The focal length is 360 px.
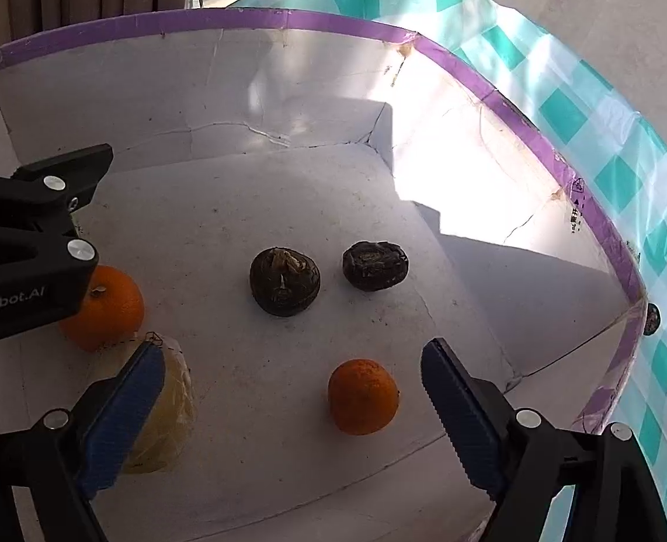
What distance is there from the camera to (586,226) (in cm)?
17.3

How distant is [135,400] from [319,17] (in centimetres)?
23.6

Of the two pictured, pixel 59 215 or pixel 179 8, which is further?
pixel 179 8

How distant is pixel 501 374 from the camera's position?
8.79 inches

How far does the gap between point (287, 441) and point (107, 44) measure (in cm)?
23.9

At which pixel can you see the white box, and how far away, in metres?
(235,144), 0.254 metres

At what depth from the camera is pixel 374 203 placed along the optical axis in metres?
0.27

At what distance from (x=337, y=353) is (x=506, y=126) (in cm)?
17.9

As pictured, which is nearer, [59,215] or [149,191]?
[59,215]

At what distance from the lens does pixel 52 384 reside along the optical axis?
0.14 meters

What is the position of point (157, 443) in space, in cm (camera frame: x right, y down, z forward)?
(-6.4, 6.6, 11.3)

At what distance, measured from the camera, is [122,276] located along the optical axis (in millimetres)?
154

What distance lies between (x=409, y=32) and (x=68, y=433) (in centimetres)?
29.1

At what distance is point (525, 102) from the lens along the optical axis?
1.167 ft

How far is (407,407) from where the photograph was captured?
19.5 centimetres

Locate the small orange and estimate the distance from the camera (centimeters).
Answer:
(362, 396), 15.8 centimeters

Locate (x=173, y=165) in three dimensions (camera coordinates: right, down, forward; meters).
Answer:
(-0.116, -0.077, 0.238)

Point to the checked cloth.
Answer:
(665,225)

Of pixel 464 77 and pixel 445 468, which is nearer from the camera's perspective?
pixel 445 468

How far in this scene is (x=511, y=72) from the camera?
35.2 cm
